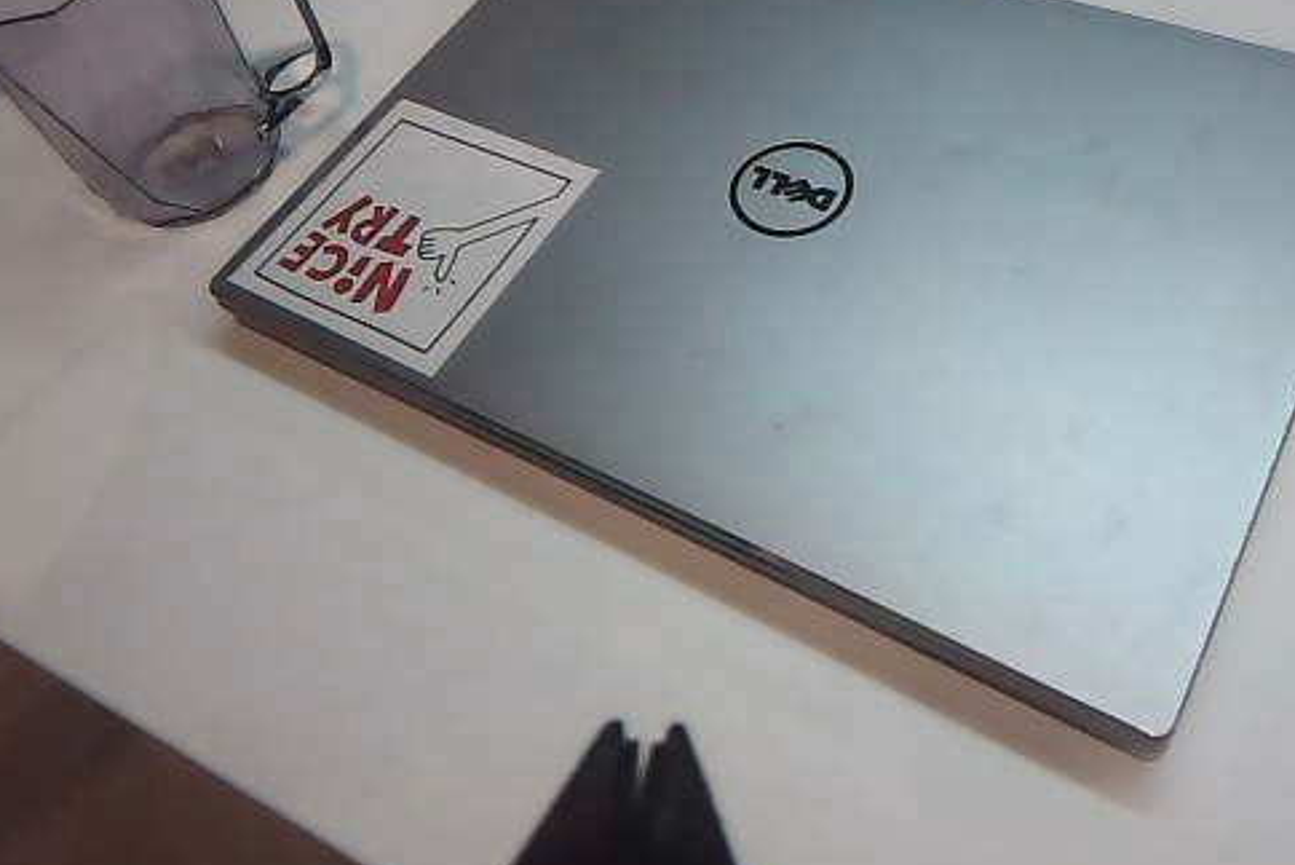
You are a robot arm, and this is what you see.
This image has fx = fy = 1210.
Question: How broad is the white-and-red sticker? (Unit: centimetres) Digits only.
Answer: 8.9

Question: Say the depth of the laptop @ (911, 279). (Unit: centimetres) Digits only.
Answer: 36.4

Question: What distance separates the laptop @ (911, 279) from the white-and-red sticker @ (416, 231)? (Unit: centimetres) Digits only.
Answer: 16.6

